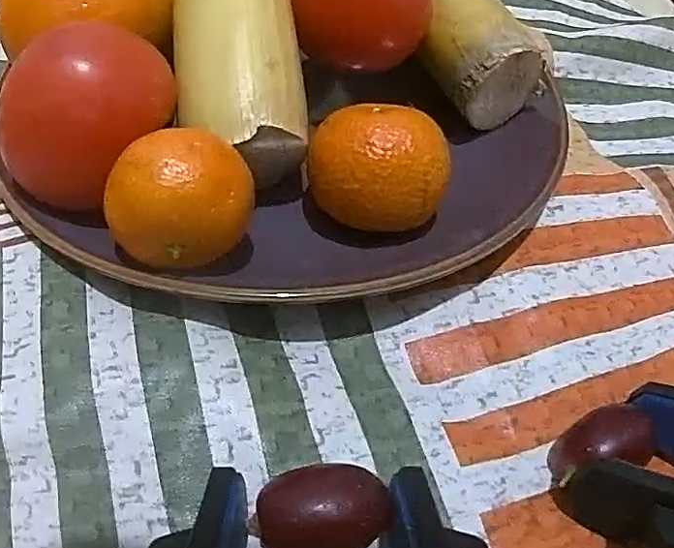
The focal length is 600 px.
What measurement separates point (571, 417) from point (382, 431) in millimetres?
51

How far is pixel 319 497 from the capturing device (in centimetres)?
10.5

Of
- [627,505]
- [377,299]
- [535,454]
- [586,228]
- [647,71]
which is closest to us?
[627,505]

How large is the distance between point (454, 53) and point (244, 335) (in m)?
0.11

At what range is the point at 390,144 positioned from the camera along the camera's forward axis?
5.59 inches

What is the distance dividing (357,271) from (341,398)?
1.19 inches

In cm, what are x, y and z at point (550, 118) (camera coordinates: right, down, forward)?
(7.1, -5.3, 18.7)

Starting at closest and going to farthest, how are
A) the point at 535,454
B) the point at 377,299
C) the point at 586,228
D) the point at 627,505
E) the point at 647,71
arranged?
the point at 627,505 < the point at 535,454 < the point at 377,299 < the point at 586,228 < the point at 647,71

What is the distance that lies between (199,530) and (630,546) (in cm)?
10.0

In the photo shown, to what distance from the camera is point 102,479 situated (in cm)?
11.6

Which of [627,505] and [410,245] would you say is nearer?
[627,505]

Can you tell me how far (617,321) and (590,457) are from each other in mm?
57

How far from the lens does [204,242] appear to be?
0.416 ft

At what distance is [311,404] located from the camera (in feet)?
0.44

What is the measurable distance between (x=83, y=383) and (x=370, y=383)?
0.07 meters

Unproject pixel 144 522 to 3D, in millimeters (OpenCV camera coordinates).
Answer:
(-40, 51, 112)

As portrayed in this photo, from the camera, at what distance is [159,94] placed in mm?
140

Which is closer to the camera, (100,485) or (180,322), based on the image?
(100,485)

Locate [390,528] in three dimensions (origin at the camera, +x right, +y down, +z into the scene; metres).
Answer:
(0.010, 0.048, 0.106)

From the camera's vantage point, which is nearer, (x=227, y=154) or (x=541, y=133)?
(x=227, y=154)

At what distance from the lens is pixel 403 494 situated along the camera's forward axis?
0.345ft

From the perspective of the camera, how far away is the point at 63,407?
122 mm

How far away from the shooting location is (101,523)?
0.11 metres
